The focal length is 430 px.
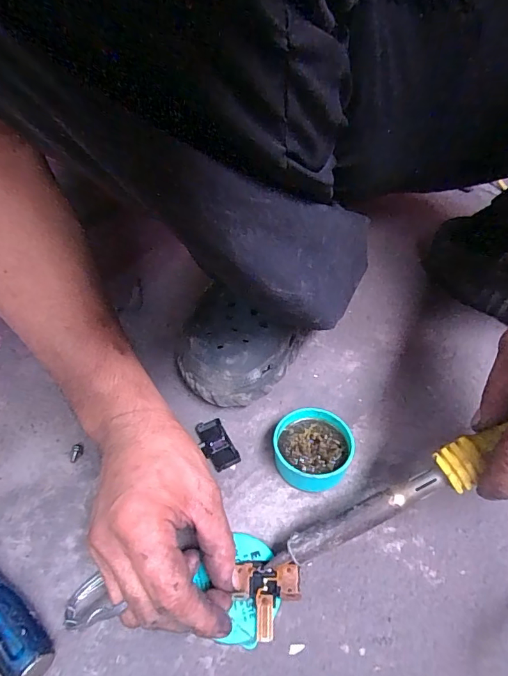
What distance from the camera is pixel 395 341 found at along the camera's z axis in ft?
1.448

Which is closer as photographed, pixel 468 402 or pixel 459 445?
pixel 459 445

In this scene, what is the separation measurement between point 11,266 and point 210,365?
161 mm

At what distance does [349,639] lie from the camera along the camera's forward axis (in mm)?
265

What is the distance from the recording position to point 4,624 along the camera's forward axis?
25.5cm

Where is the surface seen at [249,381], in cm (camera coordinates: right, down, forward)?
(-0.4, 3.7, 36.3)

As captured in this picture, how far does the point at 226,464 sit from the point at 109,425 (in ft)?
0.354

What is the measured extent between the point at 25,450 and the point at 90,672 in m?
0.178

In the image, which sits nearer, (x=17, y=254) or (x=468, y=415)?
(x=17, y=254)

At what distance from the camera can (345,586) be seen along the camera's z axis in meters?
0.285

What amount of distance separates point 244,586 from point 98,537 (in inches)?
4.10

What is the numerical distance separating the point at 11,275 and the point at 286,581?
0.880 ft

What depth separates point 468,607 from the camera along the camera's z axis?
273 mm

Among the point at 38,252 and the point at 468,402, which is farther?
the point at 468,402

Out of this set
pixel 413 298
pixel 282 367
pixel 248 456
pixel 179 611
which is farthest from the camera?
pixel 413 298

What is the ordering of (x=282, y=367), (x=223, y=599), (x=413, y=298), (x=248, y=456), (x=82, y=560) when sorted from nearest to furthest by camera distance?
(x=223, y=599) → (x=82, y=560) → (x=248, y=456) → (x=282, y=367) → (x=413, y=298)

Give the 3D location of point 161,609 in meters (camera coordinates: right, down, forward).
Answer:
(-0.047, 0.139, 0.219)

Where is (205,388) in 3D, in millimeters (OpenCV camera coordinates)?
(-42, 44, 369)

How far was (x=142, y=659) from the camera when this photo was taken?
0.858 feet

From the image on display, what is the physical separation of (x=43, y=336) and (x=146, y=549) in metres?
0.150

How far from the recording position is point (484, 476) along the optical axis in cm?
24.7

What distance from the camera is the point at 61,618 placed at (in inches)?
10.97

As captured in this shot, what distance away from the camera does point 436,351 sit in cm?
43.0
